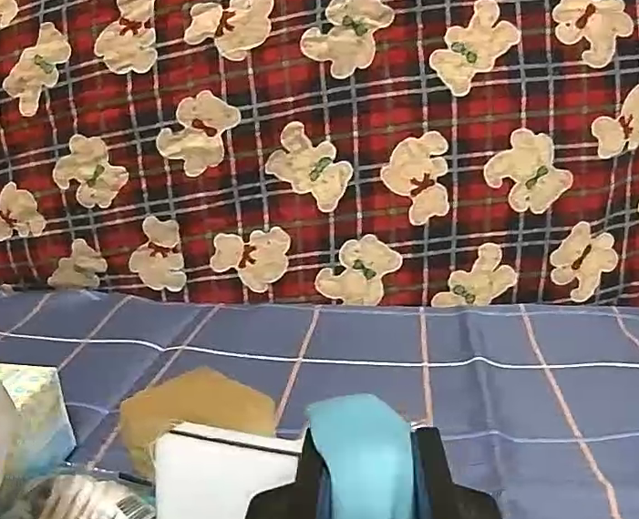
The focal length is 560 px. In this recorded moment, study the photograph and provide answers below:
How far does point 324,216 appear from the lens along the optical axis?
0.486 m

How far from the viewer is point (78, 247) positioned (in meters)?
0.509

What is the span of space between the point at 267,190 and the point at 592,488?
35.0cm

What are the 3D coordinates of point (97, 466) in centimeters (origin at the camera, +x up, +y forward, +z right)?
(-10.9, 27.0, -12.1)

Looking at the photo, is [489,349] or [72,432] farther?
[489,349]

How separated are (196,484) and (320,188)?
1.042 ft

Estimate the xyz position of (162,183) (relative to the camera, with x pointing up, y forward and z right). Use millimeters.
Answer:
(68, 480, -139)

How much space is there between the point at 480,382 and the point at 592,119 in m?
0.246

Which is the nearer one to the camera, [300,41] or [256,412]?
[256,412]

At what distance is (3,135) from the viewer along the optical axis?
469mm

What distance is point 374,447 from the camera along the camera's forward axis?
0.105 metres

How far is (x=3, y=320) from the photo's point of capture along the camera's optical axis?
18.50 inches

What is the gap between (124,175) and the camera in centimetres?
47.8

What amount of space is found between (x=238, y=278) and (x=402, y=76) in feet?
0.757

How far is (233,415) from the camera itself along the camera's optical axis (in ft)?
0.843

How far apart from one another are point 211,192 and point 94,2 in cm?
20.4

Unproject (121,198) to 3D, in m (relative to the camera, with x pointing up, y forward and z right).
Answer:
(0.058, 0.487, -0.181)

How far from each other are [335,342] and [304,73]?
0.219 meters

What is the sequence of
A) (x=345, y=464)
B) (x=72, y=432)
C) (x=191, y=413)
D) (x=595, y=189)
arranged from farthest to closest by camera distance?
(x=595, y=189) → (x=72, y=432) → (x=191, y=413) → (x=345, y=464)

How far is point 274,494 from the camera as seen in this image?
9.6cm

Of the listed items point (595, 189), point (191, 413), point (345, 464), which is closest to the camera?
point (345, 464)

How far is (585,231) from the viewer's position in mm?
452
